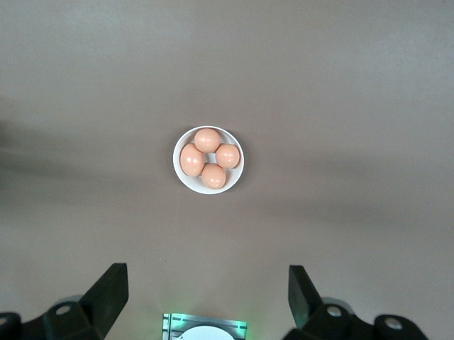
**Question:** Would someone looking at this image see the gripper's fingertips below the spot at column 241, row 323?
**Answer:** No.

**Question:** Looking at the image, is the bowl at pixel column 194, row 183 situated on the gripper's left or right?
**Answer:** In this image, the bowl at pixel column 194, row 183 sits on the gripper's left.

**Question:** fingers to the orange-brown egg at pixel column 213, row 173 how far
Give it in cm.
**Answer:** The Euclidean distance from the gripper fingertips to the orange-brown egg at pixel column 213, row 173 is 31.0 cm.

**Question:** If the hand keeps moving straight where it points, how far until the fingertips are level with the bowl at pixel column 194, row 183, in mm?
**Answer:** Measured along the approach axis, the fingertips are short of the bowl at pixel column 194, row 183 by 328 mm.

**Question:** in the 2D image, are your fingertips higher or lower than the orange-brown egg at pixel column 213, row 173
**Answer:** The fingertips are lower in the 2D image.

